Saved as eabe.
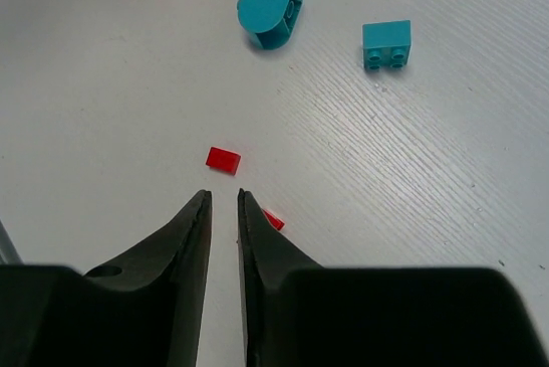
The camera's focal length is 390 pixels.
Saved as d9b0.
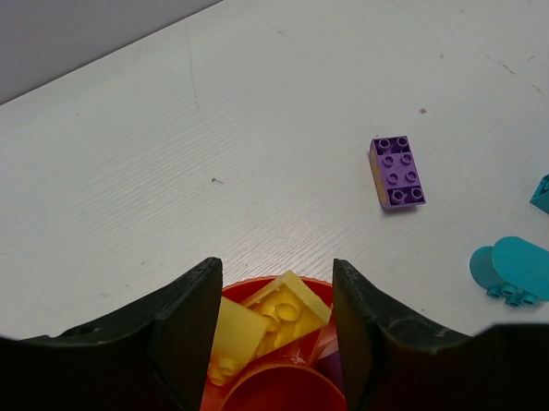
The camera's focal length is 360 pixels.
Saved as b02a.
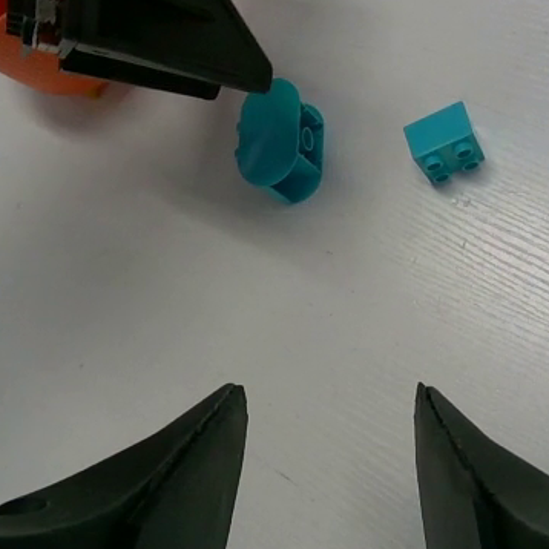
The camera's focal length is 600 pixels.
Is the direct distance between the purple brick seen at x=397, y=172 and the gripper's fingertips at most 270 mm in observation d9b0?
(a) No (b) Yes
b
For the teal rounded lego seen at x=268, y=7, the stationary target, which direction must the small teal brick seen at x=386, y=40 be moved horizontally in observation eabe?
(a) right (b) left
b
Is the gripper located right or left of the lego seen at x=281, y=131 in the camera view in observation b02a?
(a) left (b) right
b
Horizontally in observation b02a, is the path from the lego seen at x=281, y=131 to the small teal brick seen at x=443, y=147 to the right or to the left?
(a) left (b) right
b
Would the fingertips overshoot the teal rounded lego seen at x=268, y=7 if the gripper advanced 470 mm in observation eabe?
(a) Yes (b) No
a
